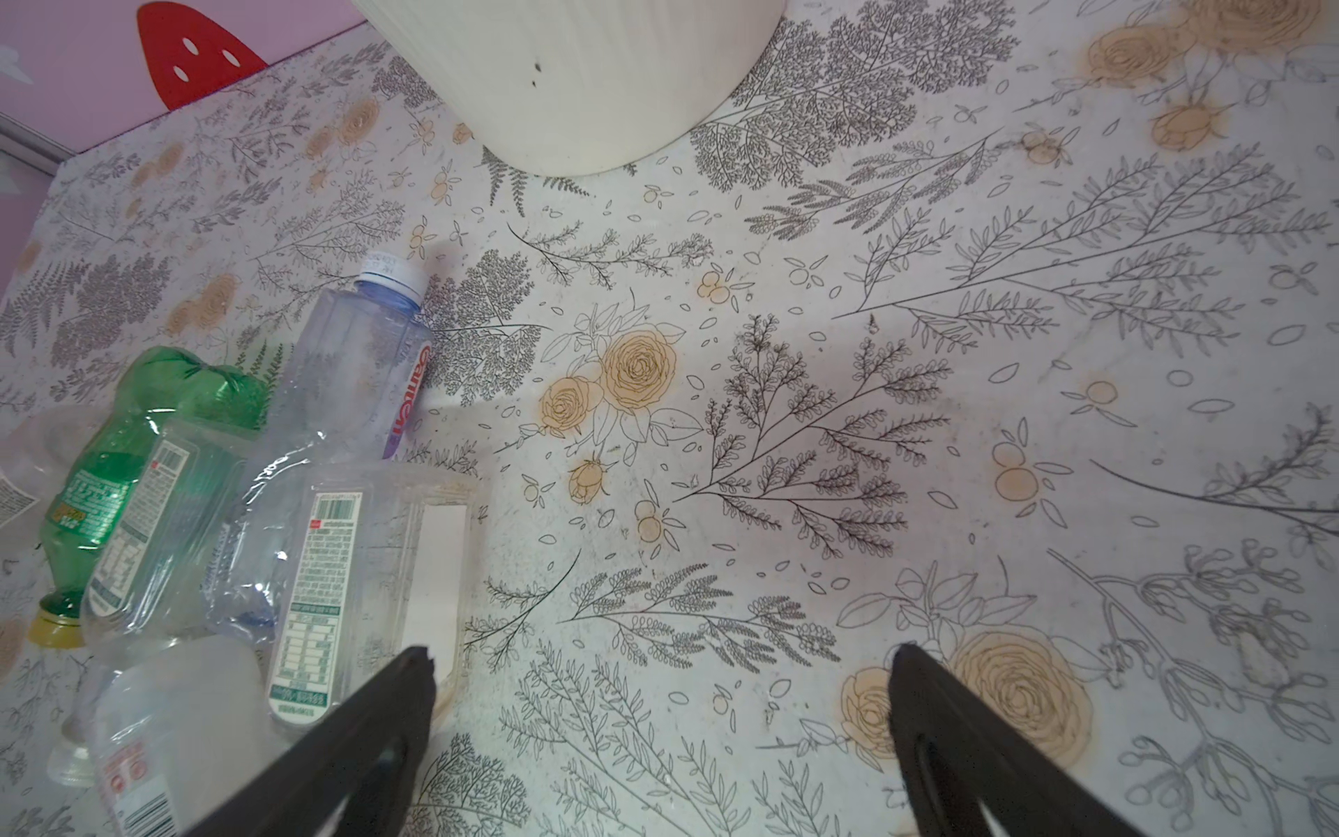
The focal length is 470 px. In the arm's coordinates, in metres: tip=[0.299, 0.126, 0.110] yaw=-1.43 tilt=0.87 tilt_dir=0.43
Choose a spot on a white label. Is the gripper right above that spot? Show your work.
White label: at (309, 640)
Spot straight below the gripper: (738, 635)
Error right in the picture ≈ -0.149 m
Error up in the picture ≈ 0.000 m
Picture right, in the arm's axes = (cos(yaw), sin(yaw)) = (cos(-1.43), sin(-1.43)) = (0.140, -0.990)
Picture up, in the arm's axes = (-sin(yaw), cos(yaw)) = (0.990, 0.140)
Move = error right × picture right + error up × picture up = -0.149 × (0.140, -0.990) + 0.000 × (0.990, 0.140) = (-0.021, 0.148) m
Target = tip + move = (0.299, 0.126) + (-0.021, 0.148) = (0.278, 0.274) m
Distance to move = √((-0.021)² + 0.148²) = 0.149 m
Lined up (within 0.02 m)? 0.149 ≥ 0.02, so no
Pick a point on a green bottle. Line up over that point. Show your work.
Green bottle: at (169, 381)
Spot straight below the gripper: (738, 635)
Error right in the picture ≈ -0.305 m
Error up in the picture ≈ 0.122 m
Picture right, in the arm's axes = (cos(yaw), sin(yaw)) = (cos(-1.43), sin(-1.43)) = (0.140, -0.990)
Picture up, in the arm's axes = (-sin(yaw), cos(yaw)) = (0.990, 0.140)
Move = error right × picture right + error up × picture up = -0.305 × (0.140, -0.990) + 0.122 × (0.990, 0.140) = (0.078, 0.319) m
Target = tip + move = (0.299, 0.126) + (0.078, 0.319) = (0.377, 0.445) m
Distance to move = √(0.078² + 0.319²) = 0.328 m
Lined up before moving (within 0.02 m)? 0.328 ≥ 0.02, so no
